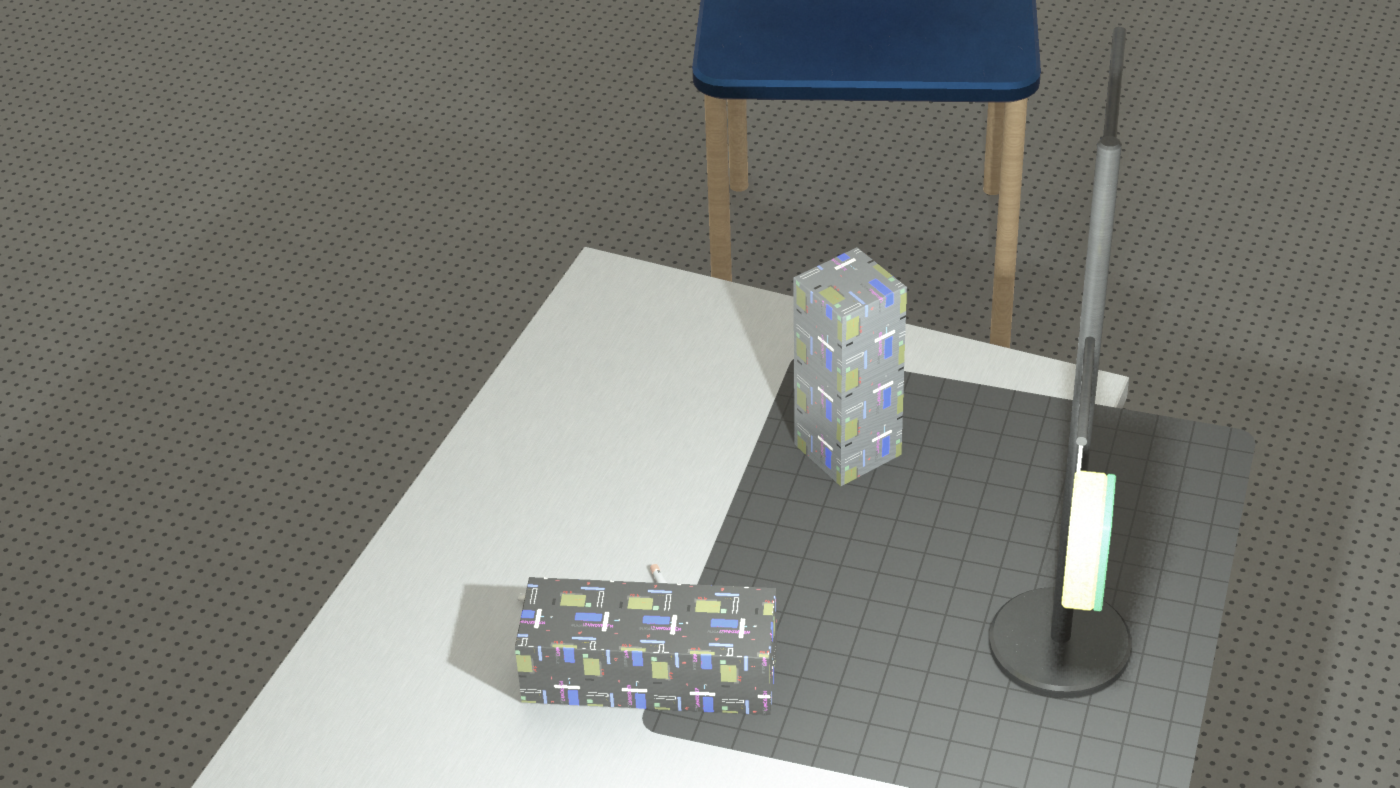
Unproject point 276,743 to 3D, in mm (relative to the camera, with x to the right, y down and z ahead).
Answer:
(-345, 285, 1946)

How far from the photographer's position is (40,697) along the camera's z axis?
9.441ft

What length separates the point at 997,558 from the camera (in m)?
2.075

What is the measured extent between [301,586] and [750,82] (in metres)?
0.848

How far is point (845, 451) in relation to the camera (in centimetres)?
212.3

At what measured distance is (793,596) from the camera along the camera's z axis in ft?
6.723

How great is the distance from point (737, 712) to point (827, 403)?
305mm

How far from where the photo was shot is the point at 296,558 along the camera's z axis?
119.67 inches

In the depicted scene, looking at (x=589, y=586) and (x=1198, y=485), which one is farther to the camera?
(x=1198, y=485)

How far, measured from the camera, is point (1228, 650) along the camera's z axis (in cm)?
287.2

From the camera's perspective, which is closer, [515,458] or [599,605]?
[599,605]

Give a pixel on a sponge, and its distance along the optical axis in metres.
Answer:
[1088, 540], 1.648 metres

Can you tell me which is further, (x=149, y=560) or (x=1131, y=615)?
(x=149, y=560)

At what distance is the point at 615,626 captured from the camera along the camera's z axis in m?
1.935

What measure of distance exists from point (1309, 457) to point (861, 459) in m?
1.171

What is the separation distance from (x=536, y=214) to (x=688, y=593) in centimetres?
167.7

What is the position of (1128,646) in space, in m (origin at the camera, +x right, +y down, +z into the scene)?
(0.355, 0.209, 1.976)

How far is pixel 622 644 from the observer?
192.0 cm
